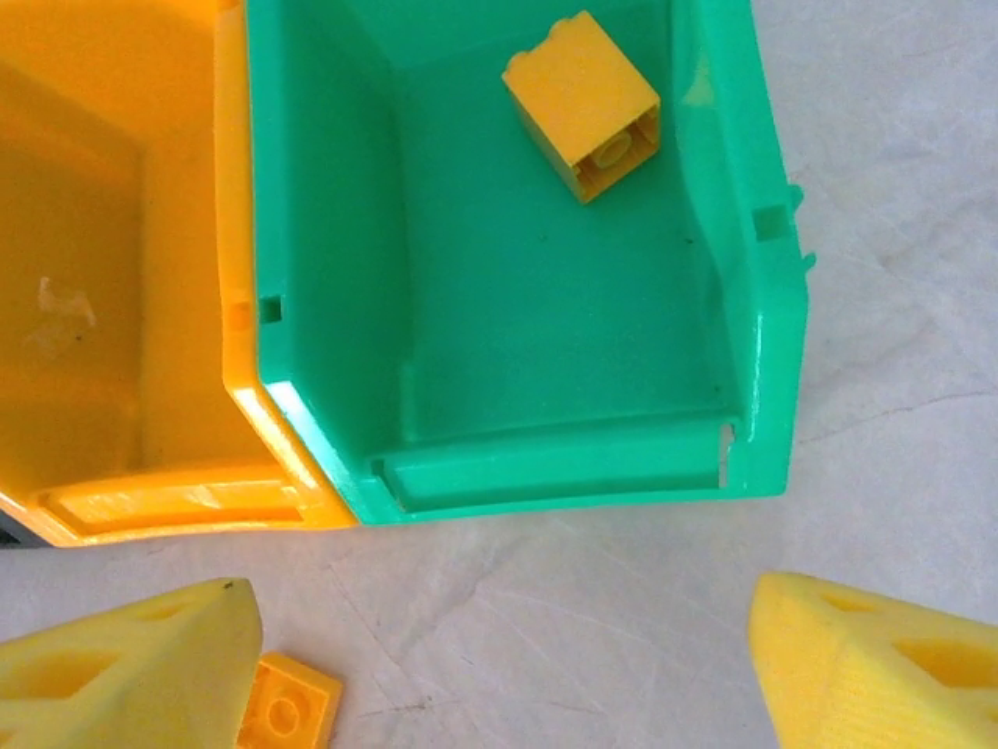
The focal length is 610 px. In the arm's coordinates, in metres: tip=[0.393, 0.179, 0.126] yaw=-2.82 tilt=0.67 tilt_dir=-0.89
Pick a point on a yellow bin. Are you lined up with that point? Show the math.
Yellow bin: pixel (127, 440)
Going straight down, the gripper lands at: (591, 536)
Gap right in the image ≈ -0.178 m
Gap up in the image ≈ 0.034 m
Image right, in the arm's axes = (cos(yaw), sin(yaw)) = (cos(-2.82), sin(-2.82)) = (-0.949, -0.316)
Image up, in the arm's axes = (-sin(yaw), cos(yaw)) = (0.316, -0.949)
Move = gap right × image right + gap up × image up = -0.178 × (-0.949, -0.316) + 0.034 × (0.316, -0.949) = (0.180, 0.024) m
Goal = tip + move = (0.393, 0.179) + (0.180, 0.024) = (0.573, 0.203) m
Distance to move = √(0.180² + 0.024²) = 0.182 m
Lined up (within 0.02 m)? 0.182 ≥ 0.02, so no
